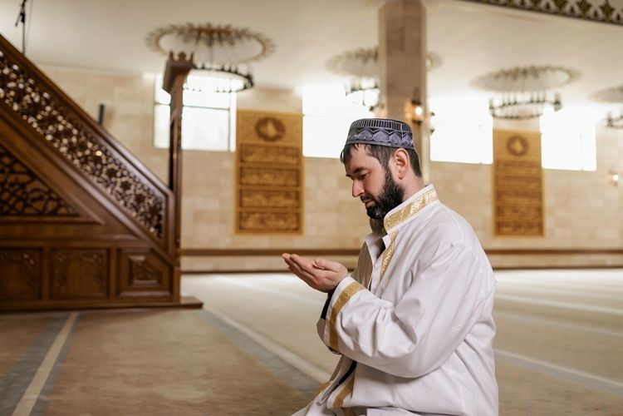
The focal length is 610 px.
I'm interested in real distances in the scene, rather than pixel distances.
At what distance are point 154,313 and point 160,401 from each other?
2753mm

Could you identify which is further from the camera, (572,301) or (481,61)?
(481,61)

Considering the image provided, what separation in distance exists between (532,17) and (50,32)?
23.5 ft

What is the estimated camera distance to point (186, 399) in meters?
2.52

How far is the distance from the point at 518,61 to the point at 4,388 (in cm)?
1011

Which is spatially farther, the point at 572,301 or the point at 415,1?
the point at 415,1

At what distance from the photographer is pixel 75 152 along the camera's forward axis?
528cm

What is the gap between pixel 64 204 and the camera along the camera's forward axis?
5168 mm

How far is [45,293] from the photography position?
5074 mm

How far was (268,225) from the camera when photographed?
12227mm

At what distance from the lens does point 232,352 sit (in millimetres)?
3527

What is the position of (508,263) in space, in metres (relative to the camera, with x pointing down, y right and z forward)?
(1.25, 4.46, 13.74)

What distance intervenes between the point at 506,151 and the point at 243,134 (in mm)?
6192

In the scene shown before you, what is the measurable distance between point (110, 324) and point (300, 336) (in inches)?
58.3

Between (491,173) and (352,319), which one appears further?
(491,173)

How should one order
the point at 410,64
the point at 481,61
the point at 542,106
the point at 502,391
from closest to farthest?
1. the point at 502,391
2. the point at 410,64
3. the point at 481,61
4. the point at 542,106

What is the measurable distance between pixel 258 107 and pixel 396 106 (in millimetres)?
5197

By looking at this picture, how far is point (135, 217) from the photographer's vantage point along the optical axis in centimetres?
546

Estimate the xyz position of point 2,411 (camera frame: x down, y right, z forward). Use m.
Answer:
(0.77, -1.16, 2.29)

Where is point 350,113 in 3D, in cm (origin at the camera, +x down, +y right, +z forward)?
(-204, 83, 1312)

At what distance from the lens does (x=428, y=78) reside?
11852 mm

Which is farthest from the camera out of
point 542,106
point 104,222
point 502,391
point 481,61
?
point 542,106

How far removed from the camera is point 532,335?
4191mm
